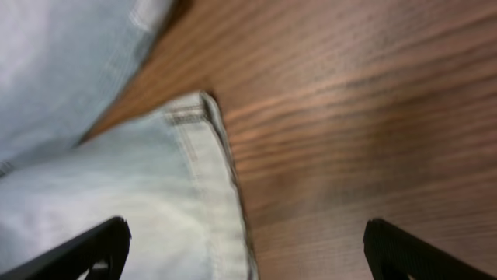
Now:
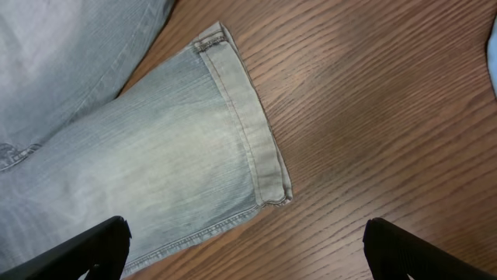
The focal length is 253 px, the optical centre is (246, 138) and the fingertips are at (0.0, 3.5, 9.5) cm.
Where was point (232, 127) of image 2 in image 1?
[202, 223]
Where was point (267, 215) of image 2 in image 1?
out of view
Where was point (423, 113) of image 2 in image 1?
out of view
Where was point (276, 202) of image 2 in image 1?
out of view
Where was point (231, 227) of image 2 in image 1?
out of view
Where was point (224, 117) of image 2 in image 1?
[194, 209]
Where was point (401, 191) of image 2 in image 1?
out of view
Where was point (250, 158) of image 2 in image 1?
[217, 265]
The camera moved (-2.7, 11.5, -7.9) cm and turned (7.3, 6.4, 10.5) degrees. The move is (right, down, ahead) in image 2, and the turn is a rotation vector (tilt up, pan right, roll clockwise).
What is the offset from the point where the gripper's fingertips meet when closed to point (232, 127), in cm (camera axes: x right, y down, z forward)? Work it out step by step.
Match in image 1: (202, 223)
Lens distortion: small
Without the rotation = (202, 223) rotated by (-7.3, -6.4, -10.5) degrees = (190, 273)
Parallax in y = 273 - 127 = 146 px
Pixels from centre = 273 - 138 = 135 px
Depth = (focal length * move down - pixels from centre * move ahead) / parallax = (253 * 11.5 - 135 * (-7.9)) / 146 = (2909.5 - (-1066.5)) / 146 = 3976 / 146 = 27.2 cm
Right of the camera = (x - centre x) * depth / focal length = (232 - 246) * 27.2 / 253 = -1.5 cm
Down from the camera = (y - centre y) * depth / focal length = (127 - 138) * 27.2 / 253 = -1.2 cm
From the fingertips = (right, down, depth) - fingertips = (-1.5, -1.2, 27.2) - (0.0, 3.5, 9.5) = (-1.5, -4.7, 17.7) cm
Would the fingertips close on that exact spot? no
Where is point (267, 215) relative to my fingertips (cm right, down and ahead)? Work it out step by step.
Match in image 1: out of view, so can't triangulate
Estimated depth ~ 28.0 cm
Right of the camera = (x - centre x) * depth / focal length = (267 - 246) * 28.0 / 253 = 2.3 cm
Down from the camera = (y - centre y) * depth / focal length = (215 - 138) * 28.0 / 253 = 8.5 cm
From the fingertips = (right, down, depth) - fingertips = (2.3, 8.5, 28.0) - (0.0, 3.5, 9.5) = (2.3, 5.0, 18.5) cm
Would the fingertips close on that exact spot? no
